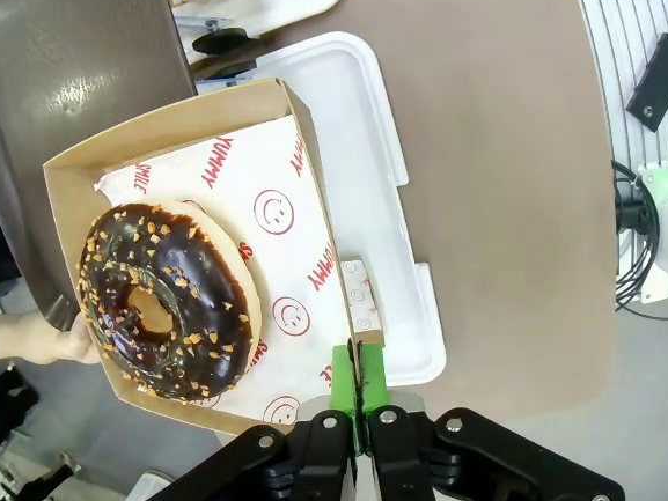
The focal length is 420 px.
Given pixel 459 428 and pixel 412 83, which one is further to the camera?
pixel 412 83

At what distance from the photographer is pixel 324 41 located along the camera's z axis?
39.5cm

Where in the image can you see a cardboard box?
(300,186)

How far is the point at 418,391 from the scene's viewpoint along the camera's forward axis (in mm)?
572

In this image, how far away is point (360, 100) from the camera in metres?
0.423

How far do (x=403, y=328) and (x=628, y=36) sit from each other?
56.1cm

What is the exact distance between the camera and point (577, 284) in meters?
0.482

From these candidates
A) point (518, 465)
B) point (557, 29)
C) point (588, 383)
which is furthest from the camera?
point (588, 383)

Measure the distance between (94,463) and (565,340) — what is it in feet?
9.490

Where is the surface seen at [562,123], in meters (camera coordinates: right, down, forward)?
(0.263, -0.145, 0.420)

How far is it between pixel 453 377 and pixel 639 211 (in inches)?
15.75

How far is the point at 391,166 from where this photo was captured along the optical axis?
1.450 feet

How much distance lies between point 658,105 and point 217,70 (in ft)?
2.083

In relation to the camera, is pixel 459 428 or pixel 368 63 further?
pixel 368 63

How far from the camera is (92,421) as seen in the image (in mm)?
2053

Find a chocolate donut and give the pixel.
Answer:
[166, 301]

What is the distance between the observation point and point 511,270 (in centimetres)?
49.6

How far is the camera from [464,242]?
0.490m

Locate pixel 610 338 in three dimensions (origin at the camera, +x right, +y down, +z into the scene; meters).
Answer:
(0.391, 0.122, 0.495)
